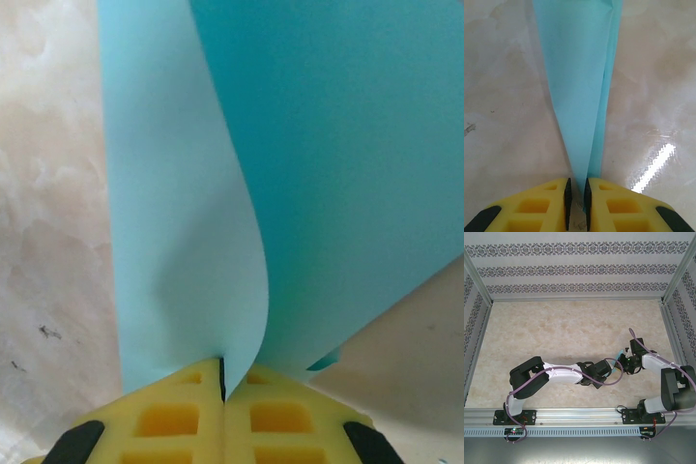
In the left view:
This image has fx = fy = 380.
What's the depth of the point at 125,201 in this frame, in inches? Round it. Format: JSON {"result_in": 4}
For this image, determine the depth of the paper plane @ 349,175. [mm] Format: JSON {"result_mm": 68}
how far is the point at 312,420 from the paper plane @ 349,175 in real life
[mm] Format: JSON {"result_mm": 43}
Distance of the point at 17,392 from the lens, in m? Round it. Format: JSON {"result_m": 0.21}
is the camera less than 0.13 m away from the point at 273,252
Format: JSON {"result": true}
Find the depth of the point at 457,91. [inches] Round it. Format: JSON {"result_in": 2}
